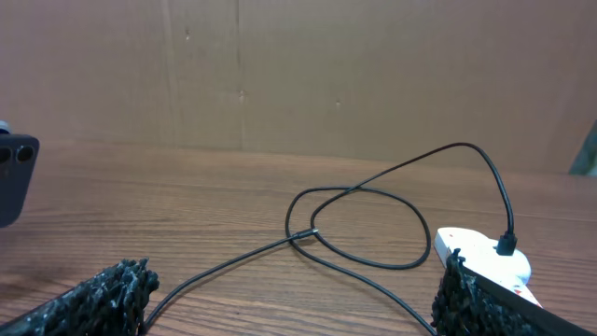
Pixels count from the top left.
> Lateral shift needed to align the end effector with the connector near [506, 243]? [inches] Reply in plain English.
It comes to 7.8 inches right.
> Is the phone near [20, 146] less than 20 inches from where the fingers end?
yes
> If the end effector travels 20 inches straight along where it's pointed, does it stop short of the connector near [506, 243]?
no
